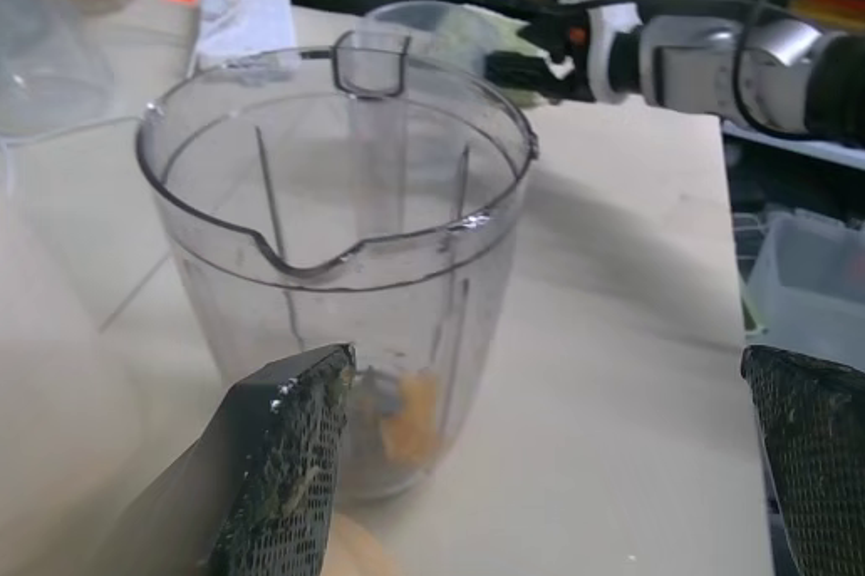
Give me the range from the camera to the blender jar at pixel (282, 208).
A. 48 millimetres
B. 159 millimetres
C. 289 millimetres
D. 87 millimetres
C. 289 millimetres
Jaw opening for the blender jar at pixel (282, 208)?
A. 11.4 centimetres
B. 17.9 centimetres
A. 11.4 centimetres
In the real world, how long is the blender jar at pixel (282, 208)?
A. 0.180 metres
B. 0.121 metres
A. 0.180 metres
